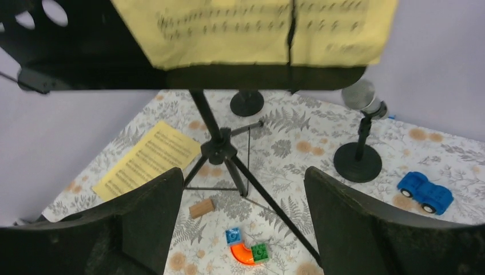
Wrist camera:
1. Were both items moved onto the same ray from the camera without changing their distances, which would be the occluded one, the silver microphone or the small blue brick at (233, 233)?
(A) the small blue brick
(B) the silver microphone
A
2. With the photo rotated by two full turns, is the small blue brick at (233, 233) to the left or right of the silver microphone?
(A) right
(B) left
B
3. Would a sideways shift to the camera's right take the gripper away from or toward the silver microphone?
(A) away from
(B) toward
B
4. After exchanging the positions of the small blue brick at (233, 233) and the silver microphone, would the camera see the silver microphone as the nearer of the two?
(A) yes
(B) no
B
